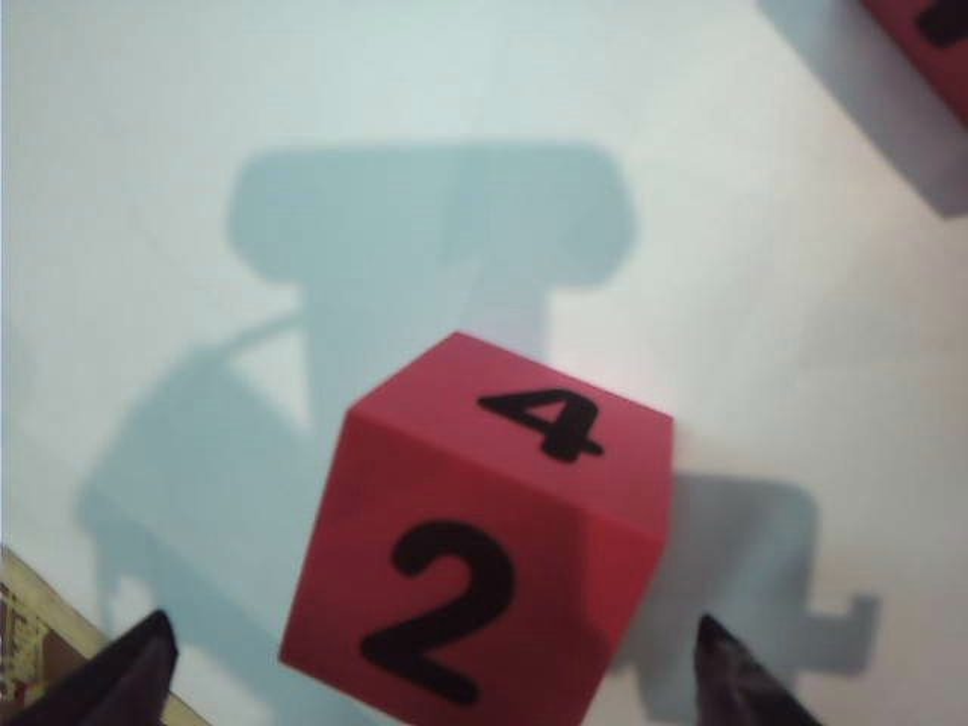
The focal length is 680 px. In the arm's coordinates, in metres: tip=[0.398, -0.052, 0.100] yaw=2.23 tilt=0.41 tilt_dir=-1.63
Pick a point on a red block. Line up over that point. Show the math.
Red block: at (477, 531)
Going straight down, the gripper lands at: (459, 597)
Error right in the picture ≈ 0.003 m
Error up in the picture ≈ 0.012 m
Picture right, in the arm's axes = (cos(yaw), sin(yaw)) = (cos(2.23), sin(2.23)) = (-0.612, 0.790)
Picture up, in the arm's axes = (-sin(yaw), cos(yaw)) = (-0.790, -0.612)
Move = error right × picture right + error up × picture up = 0.003 × (-0.612, 0.790) + 0.012 × (-0.790, -0.612) = (-0.011, -0.005) m
Goal = tip + move = (0.398, -0.052) + (-0.011, -0.005) = (0.387, -0.057) m
Distance to move = √((-0.011)² + (-0.005)²) = 0.012 m
Already lined up (within 0.02 m)? 0.012 < 0.02, so yes
